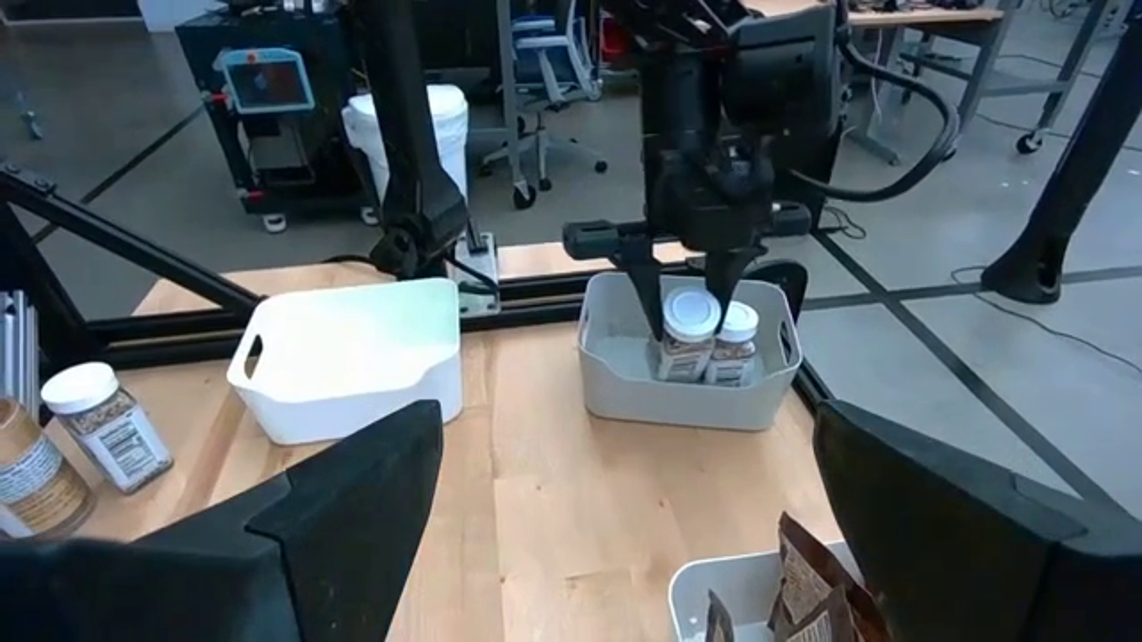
the white-lidded spice jar near [97, 409] estimated length: 11 cm.
